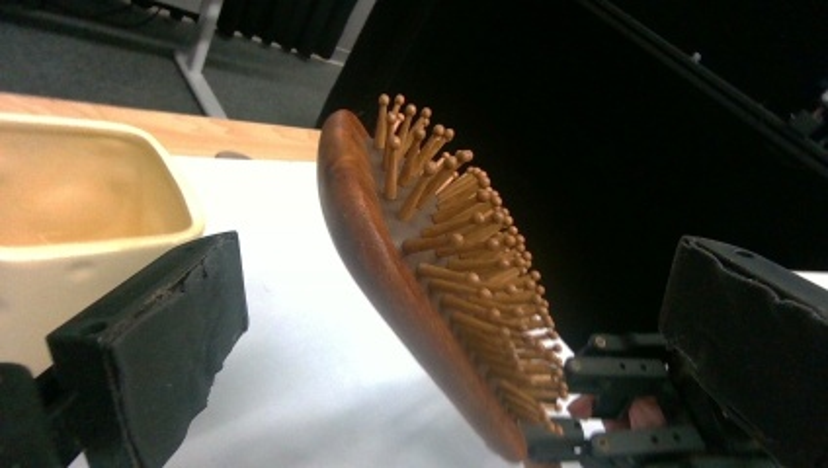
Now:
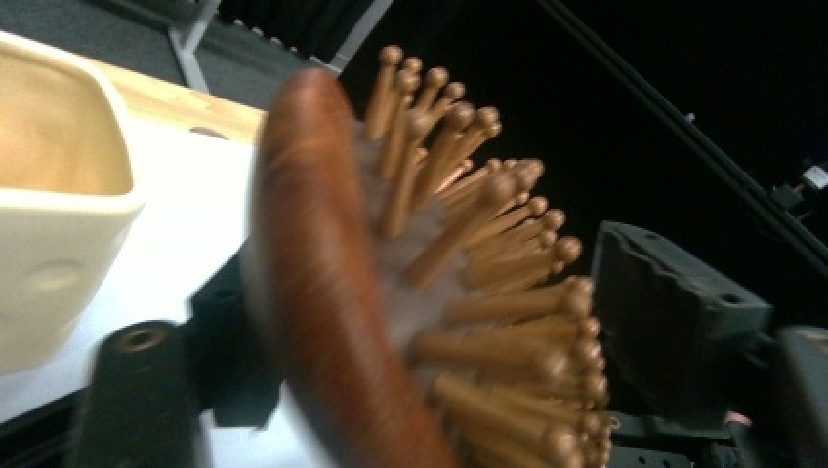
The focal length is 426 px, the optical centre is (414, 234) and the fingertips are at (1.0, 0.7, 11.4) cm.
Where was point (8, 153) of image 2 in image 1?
[91, 209]
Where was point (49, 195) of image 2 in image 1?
[132, 240]
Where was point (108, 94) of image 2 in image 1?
[157, 149]
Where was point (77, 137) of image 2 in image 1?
[139, 187]
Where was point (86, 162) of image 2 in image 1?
[149, 206]
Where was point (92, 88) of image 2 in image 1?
[145, 147]
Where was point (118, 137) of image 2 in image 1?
[172, 183]
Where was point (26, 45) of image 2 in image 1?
[91, 125]
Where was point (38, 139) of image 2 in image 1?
[111, 195]
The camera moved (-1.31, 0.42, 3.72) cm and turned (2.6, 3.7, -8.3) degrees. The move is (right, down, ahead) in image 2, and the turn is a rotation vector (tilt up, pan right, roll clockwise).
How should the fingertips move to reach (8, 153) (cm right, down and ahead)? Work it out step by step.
Match in image 1: (91, 209)
Lens distortion: small
With the camera's turn undone = (91, 209) rotated by (-2.6, -3.7, 8.3) degrees = (53, 177)
Disparity in x = 53 − 8 = 45 px
Pixels from centre = 53 − 414 = -361 px
Depth = (focal length × move right − pixels from centre × move ahead) / disparity = (426 × (-1.31) − (-361) × 3.72) / 45 = (-558.06 − (-1342.92)) / 45 = 784.86 / 45 = 17.4 cm
Right of the camera = (x − centre x) × depth / focal length = (8 − 414) × 17.4 / 426 = -16.6 cm
Down from the camera = (y − centre y) × depth / focal length = (153 − 234) × 17.4 / 426 = -3.3 cm
From the fingertips = (right, down, depth) − fingertips = (-16.6, -3.3, 17.4) − (1.0, 0.7, 11.4) = (-17.6, -4.0, 6.0) cm
Would closing now pinch that exact spot? no
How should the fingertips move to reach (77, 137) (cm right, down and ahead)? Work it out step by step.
Match in image 1: (139, 187)
Lens distortion: small
With the camera's turn undone = (139, 187) rotated by (-2.6, -3.7, 8.3) degrees = (109, 162)
Disparity in x = 109 − 77 = 32 px
Pixels from centre = 109 − 414 = -305 px
Depth = (focal length × move right − pixels from centre × move ahead) / disparity = (426 × (-1.31) − (-305) × 3.72) / 32 = (-558.06 − (-1134.6)) / 32 = 576.54 / 32 = 18.0 cm
Right of the camera ≈ -14.5 cm
Down from the camera ≈ -4.1 cm
From the fingertips = (right, down, depth) − fingertips = (-14.5, -4.1, 18.0) − (1.0, 0.7, 11.4) = (-15.5, -4.8, 6.6) cm
Would closing now pinch that exact spot? no
